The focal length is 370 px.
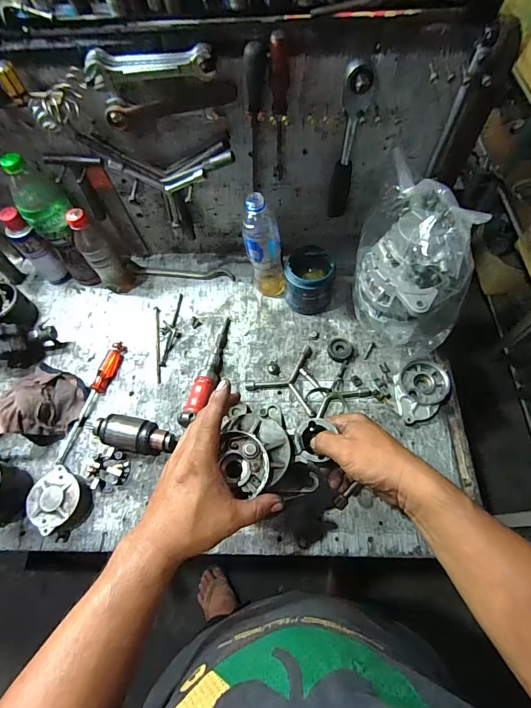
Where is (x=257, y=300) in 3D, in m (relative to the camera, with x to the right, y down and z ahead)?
(-0.017, -0.107, 0.745)

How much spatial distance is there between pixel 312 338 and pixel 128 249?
46.0 centimetres

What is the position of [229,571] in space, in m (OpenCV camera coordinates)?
(-0.123, 0.747, 1.265)

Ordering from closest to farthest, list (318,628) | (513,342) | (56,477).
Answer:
1. (318,628)
2. (56,477)
3. (513,342)

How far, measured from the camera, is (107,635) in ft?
1.037

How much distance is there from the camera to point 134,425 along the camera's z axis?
1.956ft

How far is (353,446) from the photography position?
0.398 metres

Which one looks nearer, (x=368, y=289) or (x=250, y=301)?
(x=368, y=289)

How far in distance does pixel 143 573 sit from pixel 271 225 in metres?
0.518

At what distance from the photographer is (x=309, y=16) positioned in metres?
0.425

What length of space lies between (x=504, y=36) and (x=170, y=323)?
644 mm

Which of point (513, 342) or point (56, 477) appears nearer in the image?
point (56, 477)

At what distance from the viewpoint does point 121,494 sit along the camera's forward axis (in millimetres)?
591

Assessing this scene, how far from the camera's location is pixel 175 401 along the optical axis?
65.9 cm

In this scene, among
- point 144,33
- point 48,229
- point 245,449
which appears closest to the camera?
point 245,449

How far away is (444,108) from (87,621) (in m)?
0.729

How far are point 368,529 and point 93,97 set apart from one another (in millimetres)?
747

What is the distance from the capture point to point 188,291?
0.765 m

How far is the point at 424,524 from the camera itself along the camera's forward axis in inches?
14.67

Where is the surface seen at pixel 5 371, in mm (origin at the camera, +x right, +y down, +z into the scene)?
(-498, 33, 706)

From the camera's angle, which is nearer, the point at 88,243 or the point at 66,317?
the point at 88,243

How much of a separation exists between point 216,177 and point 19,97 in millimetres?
283

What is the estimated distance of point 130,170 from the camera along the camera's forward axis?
571mm
